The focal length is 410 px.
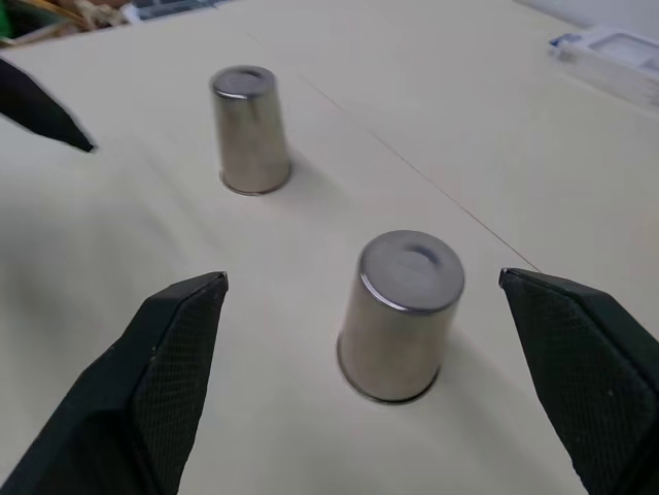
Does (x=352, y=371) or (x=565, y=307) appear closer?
(x=565, y=307)

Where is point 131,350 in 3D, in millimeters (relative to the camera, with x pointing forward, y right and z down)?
(64, -31, 16)

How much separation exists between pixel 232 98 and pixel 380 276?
0.578 ft

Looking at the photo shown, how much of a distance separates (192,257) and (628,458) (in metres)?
0.267

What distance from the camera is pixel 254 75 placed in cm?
29.7

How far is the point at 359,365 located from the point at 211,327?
14.3cm

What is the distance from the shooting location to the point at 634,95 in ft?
1.512

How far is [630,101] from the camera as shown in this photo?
1.521ft

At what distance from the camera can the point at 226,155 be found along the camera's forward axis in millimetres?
318

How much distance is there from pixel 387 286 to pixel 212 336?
0.105m

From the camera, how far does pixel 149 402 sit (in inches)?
2.37

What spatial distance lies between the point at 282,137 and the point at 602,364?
287 mm

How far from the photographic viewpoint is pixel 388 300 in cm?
17.6

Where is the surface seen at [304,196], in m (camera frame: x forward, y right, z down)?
(0.334, -0.016, -0.042)

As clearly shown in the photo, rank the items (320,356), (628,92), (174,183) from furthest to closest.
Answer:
(628,92) → (174,183) → (320,356)

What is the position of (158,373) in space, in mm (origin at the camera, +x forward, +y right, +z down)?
(63, -26, 20)

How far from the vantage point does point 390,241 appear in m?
0.198

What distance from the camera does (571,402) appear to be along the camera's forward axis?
7.4cm

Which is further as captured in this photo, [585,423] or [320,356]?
[320,356]

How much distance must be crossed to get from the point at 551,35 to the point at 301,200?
489mm

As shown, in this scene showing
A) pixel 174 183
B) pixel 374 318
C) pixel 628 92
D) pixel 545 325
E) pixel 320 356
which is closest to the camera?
pixel 545 325

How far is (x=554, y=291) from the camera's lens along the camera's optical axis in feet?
0.265

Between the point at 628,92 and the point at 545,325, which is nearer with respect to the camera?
the point at 545,325
